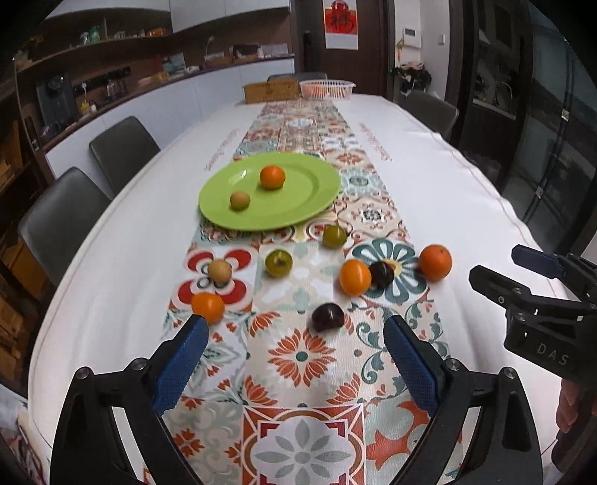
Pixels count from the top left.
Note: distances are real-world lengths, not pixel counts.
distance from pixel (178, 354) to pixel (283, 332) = 13.3cm.
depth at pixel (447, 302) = 20.3cm.
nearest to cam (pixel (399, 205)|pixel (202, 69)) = Pixel (399, 205).
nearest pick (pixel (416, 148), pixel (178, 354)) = Pixel (178, 354).
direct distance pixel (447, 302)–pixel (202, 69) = 239.5cm.
